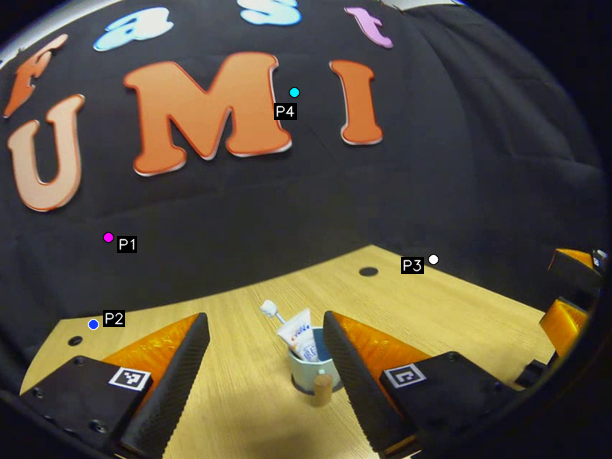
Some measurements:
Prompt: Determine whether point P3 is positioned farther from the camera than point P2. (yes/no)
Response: Yes

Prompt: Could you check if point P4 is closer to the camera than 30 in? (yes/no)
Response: Yes

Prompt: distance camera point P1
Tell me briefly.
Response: 13.1 in from the camera.

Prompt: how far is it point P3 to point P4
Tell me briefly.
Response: That's roughly 31.8 in.

